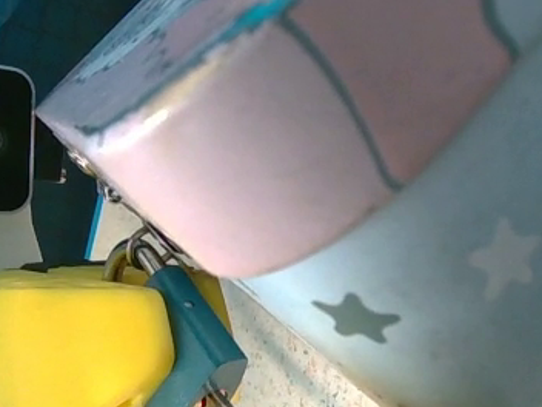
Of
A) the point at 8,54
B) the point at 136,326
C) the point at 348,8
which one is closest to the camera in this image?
the point at 348,8

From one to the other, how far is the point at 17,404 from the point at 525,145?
9.0 centimetres

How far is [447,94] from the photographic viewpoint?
0.051 m

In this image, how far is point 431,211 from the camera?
0.055m

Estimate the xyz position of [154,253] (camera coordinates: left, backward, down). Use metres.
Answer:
(0.023, -0.118, 0.010)

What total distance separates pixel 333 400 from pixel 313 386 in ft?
0.053

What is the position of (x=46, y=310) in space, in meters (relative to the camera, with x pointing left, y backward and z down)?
(0.039, -0.106, 0.019)

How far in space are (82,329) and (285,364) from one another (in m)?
0.177

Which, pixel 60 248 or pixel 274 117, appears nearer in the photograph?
pixel 274 117

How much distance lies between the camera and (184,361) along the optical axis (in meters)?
0.104

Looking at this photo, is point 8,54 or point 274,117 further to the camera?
point 8,54

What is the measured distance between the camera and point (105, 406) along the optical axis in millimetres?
101

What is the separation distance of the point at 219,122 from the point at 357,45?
13mm

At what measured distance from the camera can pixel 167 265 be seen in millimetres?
113

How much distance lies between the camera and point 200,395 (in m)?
0.104

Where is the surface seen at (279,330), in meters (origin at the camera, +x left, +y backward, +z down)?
(-0.004, -0.281, 0.059)

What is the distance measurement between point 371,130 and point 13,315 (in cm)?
8.1

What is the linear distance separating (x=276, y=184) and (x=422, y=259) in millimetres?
16

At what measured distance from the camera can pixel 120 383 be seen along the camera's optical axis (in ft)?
0.335

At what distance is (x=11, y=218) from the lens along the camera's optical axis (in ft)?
0.596

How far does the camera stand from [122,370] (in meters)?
0.103

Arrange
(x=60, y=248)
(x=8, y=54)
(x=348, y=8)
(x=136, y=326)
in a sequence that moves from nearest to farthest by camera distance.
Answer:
(x=348, y=8)
(x=136, y=326)
(x=8, y=54)
(x=60, y=248)

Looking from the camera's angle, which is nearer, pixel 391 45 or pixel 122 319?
pixel 391 45
